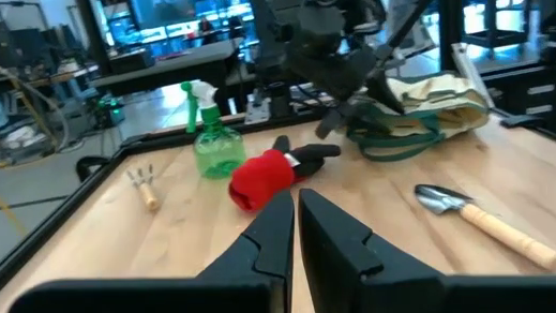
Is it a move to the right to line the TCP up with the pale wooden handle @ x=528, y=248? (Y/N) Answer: Y
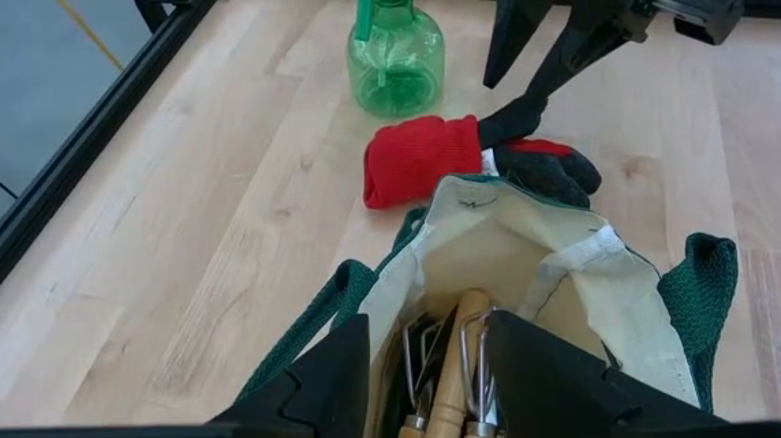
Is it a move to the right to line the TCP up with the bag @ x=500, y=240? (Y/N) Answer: Y
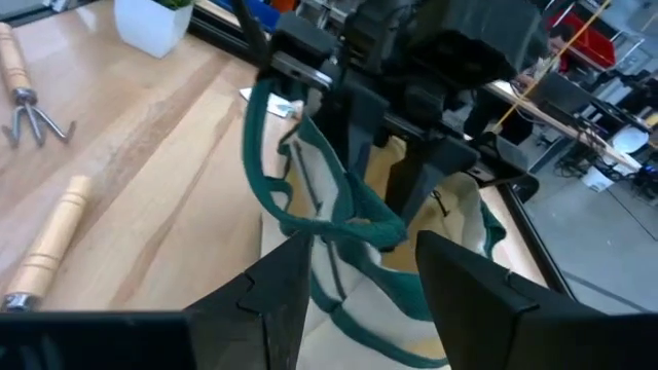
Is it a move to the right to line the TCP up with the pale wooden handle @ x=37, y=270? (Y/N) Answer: N
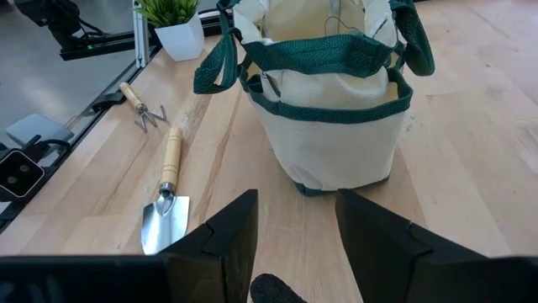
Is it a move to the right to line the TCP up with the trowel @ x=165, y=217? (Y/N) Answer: N
